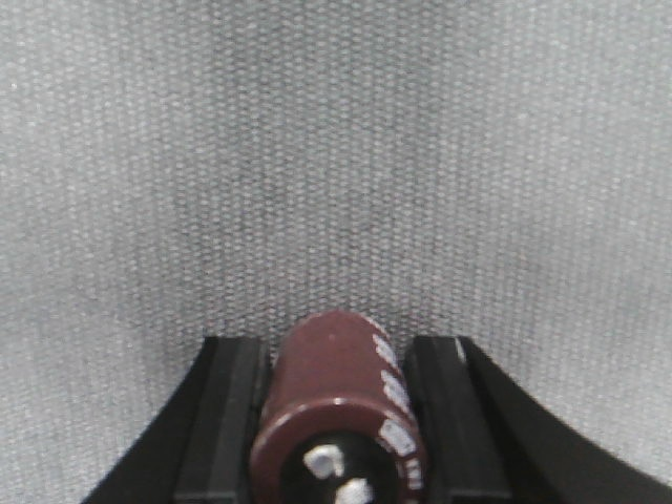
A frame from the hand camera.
range the surface at 273,213 to the surface at 547,237 = 6.5 centimetres
the surface at 395,301 camera depth = 12.7 centimetres
viewer distance to the surface at 163,327 = 12.8 centimetres
the surface at 424,285 depth (from camera) = 12.6 centimetres
depth at the surface at 420,192 = 12.1 centimetres
